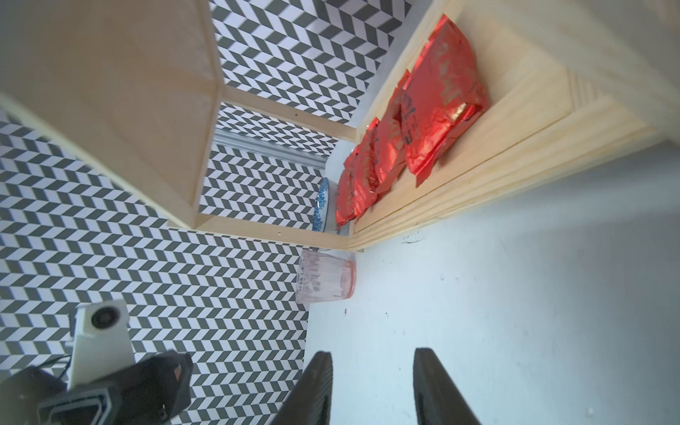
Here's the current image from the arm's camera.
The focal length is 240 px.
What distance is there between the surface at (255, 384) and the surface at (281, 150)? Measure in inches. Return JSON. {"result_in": 29.3}
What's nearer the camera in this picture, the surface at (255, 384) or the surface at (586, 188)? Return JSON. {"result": "surface at (255, 384)"}
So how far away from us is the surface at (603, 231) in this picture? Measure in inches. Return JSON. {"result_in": 3.8}
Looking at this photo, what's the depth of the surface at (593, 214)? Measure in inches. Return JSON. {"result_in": 3.9}
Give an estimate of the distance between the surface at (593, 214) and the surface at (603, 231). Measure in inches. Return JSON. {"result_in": 0.3}
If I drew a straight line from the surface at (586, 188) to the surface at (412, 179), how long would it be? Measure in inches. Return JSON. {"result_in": 4.0}
